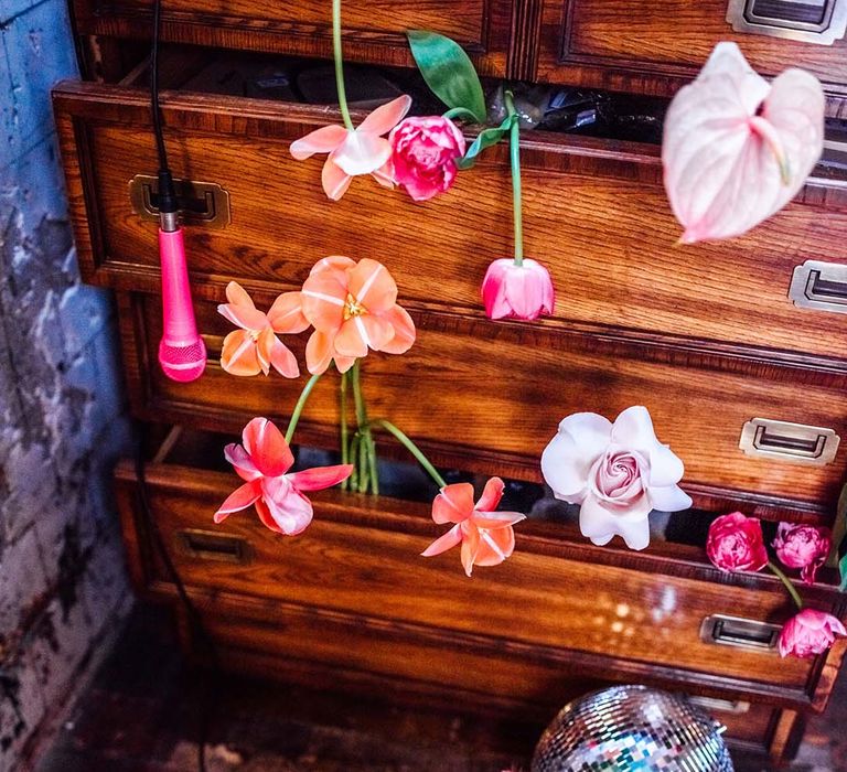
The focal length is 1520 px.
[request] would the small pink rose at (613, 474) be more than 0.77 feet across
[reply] No
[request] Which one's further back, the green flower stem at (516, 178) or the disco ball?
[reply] disco ball
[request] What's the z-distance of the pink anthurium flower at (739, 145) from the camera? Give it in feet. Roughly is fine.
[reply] 4
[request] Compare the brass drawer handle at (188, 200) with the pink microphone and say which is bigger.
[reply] pink microphone
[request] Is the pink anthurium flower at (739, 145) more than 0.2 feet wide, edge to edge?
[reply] Yes
